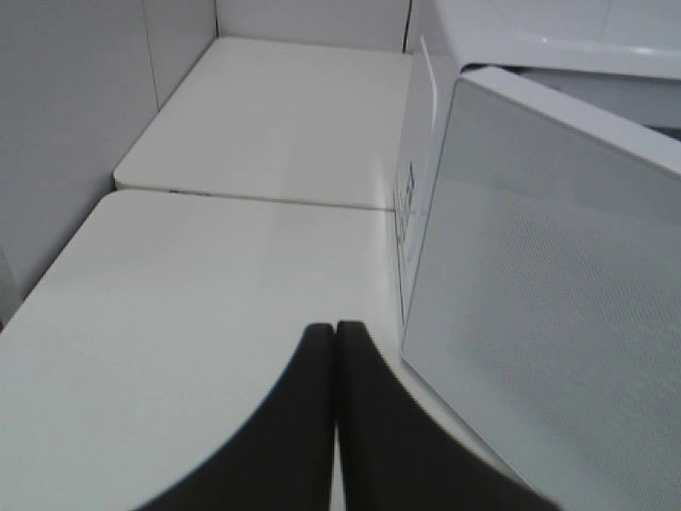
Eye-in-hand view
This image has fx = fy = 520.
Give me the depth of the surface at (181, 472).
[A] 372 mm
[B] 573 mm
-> [A]
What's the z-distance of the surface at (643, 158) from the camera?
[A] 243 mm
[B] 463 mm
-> [A]
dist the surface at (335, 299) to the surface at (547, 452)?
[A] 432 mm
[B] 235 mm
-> [B]
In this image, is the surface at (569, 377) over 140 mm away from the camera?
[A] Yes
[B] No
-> [A]
